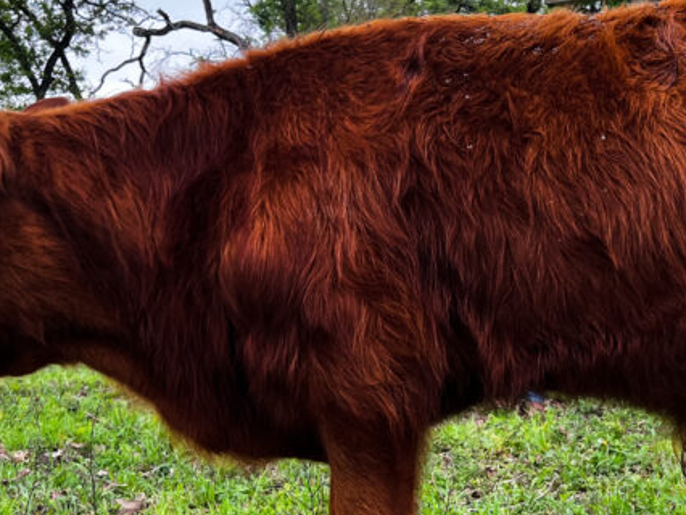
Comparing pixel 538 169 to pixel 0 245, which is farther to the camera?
pixel 0 245

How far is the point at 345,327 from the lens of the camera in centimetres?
259

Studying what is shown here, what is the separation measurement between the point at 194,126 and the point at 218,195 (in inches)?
11.4

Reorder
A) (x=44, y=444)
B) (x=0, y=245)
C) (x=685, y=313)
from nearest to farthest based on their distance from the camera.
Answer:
(x=685, y=313), (x=0, y=245), (x=44, y=444)

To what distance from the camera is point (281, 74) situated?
308 cm

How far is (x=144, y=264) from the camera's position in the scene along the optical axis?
121 inches

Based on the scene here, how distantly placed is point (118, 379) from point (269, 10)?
21.7 m

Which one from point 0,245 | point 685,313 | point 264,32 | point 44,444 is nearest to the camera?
point 685,313

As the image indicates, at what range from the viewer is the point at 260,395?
9.23ft

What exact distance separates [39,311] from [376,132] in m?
1.23

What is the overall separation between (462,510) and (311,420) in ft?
5.81

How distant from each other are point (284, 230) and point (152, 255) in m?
0.56

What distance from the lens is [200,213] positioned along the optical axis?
9.82 ft

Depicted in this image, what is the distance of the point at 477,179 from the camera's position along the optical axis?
2.68m

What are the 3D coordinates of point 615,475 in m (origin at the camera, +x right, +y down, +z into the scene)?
(1.40, 1.12, 4.80)

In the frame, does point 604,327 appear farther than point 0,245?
No

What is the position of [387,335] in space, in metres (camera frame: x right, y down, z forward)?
(0.12, 0.21, 2.61)

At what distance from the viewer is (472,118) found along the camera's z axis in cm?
275

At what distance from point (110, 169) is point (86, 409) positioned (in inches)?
184

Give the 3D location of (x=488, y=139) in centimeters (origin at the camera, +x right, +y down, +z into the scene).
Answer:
(41, -32, 271)

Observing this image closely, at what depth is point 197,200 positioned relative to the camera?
3005 millimetres

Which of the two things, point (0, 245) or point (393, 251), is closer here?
point (393, 251)

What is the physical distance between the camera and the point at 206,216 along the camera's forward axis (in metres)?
2.97
